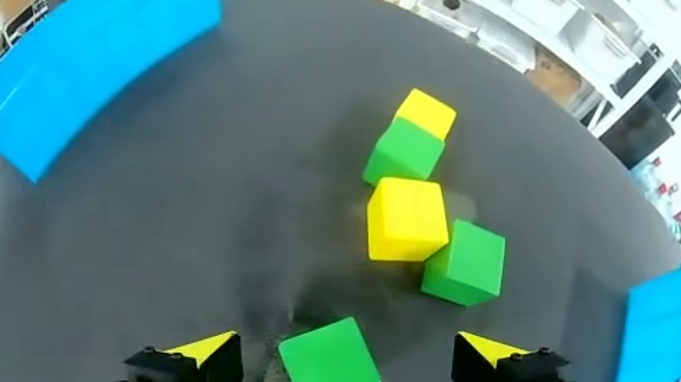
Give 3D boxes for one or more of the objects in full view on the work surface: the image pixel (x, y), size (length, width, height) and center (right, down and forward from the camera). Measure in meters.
- green cube: [468, 272], [0.033, 0.031, 0.029], [0.055, 0.035, 0.126] m
- yellow cube: [406, 220], [0.031, 0.030, 0.029], [0.028, 0.016, 0.133] m

